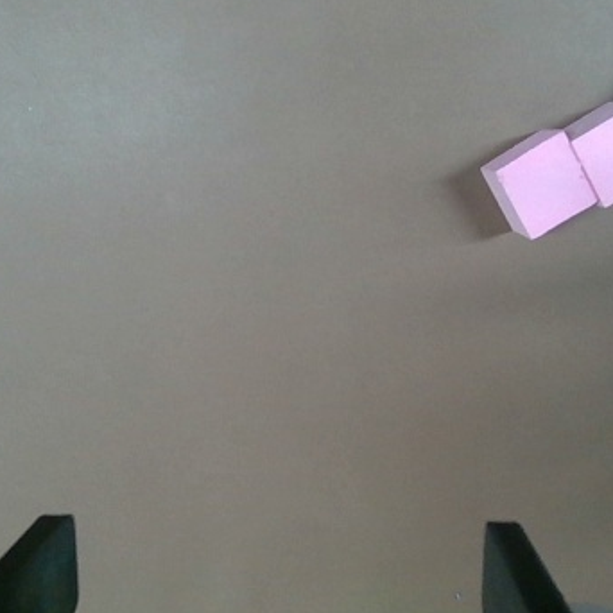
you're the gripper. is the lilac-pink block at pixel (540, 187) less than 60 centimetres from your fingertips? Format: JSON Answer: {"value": true}
